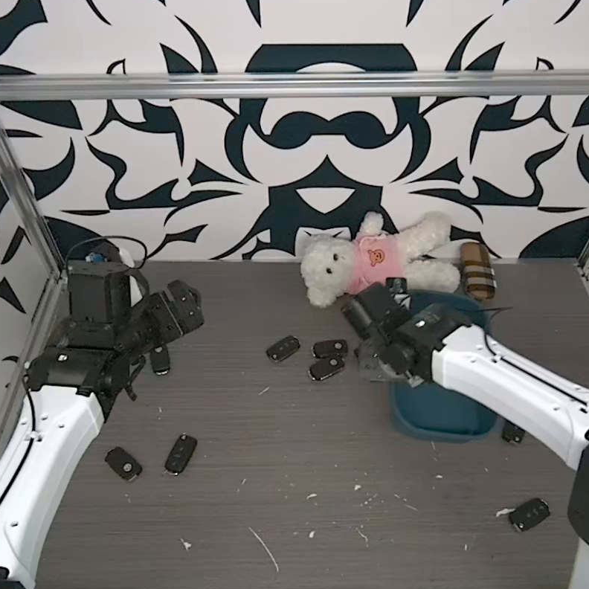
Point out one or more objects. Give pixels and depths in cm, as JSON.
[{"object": "black key fob edge", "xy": [321, 349], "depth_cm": 106.5}, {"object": "black key fob tilted", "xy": [281, 349], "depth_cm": 106.2}, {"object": "brown plaid cylinder toy", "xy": [480, 277], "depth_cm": 116.4}, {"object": "black key fob near base", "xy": [526, 518], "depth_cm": 86.6}, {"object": "aluminium frame post", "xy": [15, 172], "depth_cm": 105.6}]
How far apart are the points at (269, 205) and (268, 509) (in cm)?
59.5
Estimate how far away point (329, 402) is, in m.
1.016
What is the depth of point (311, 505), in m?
0.898
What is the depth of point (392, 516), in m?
0.883
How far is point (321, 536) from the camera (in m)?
0.865
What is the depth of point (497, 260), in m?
1.266
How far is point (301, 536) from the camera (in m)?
0.864
